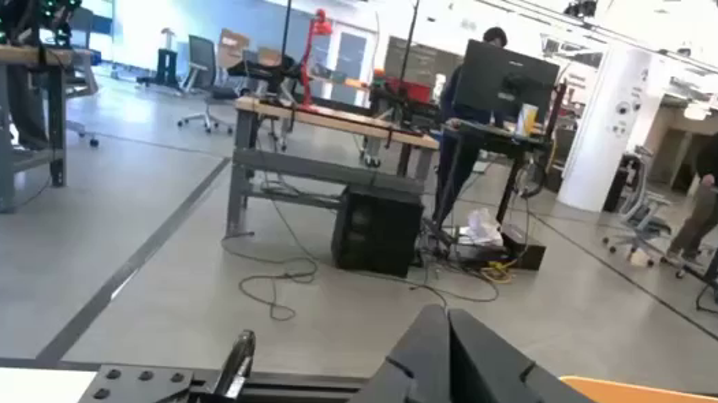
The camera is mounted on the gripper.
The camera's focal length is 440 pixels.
How much further along its pointing direction must the tool tip go to reach the level of the orange bin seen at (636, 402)? Round it. 18 centimetres
Move the jaws to point at the orange bin: how far each way? Round it. 16 centimetres right; 17 centimetres down
